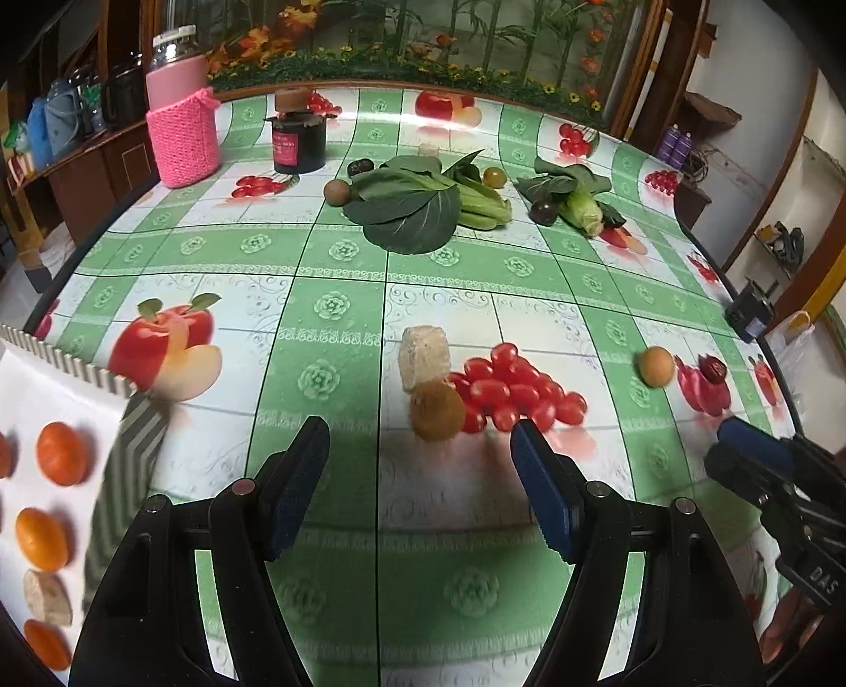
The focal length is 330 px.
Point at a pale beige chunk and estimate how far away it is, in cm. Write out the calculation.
Location: (425, 356)
Endpoints: (418, 325), (428, 381)
Apparent size = sqrt((428 - 418)^2 + (381 - 325)^2) = 57 px
Real size ≈ 2.6 cm
Distance = focal length * real size / apparent size = 330 * 2.6 / 57 = 15.1 cm
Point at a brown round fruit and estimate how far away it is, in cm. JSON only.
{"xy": [438, 411], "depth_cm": 13.2}
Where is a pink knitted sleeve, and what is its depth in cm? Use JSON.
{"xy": [182, 132], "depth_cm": 20.7}
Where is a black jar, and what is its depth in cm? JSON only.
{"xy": [299, 144], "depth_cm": 25.6}
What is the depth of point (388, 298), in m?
0.192
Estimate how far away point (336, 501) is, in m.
0.121
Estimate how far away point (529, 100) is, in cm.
90.2
